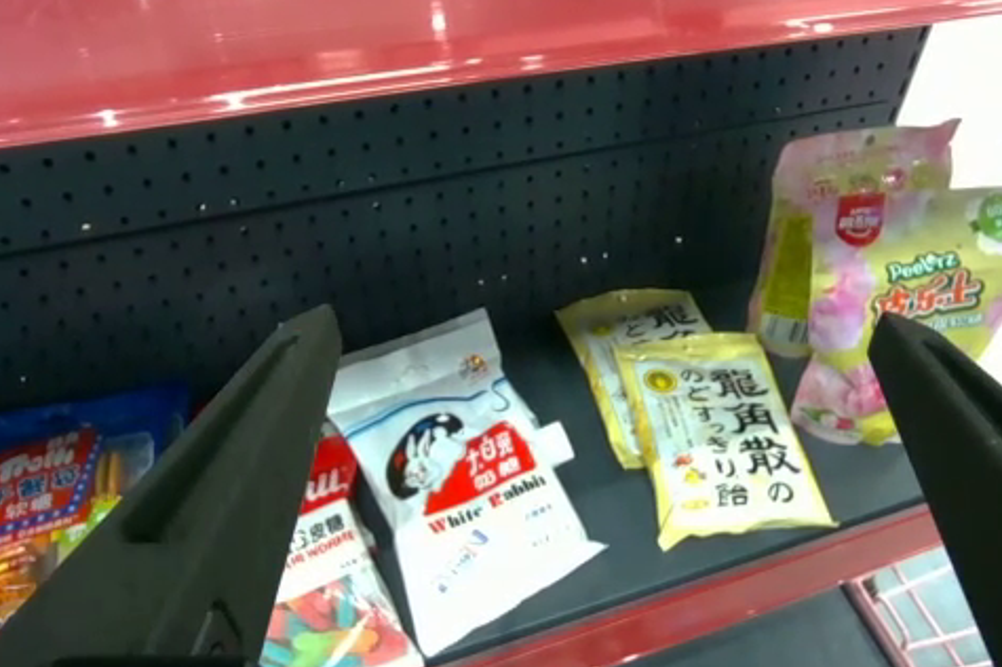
Give me the width of the yellow-printed packet located at (735, 482), please. (Unit: cm) Digits only.

12.1

The yellow-printed packet located at (735, 482) — depth? (Unit: cm) Digits only.

51.7

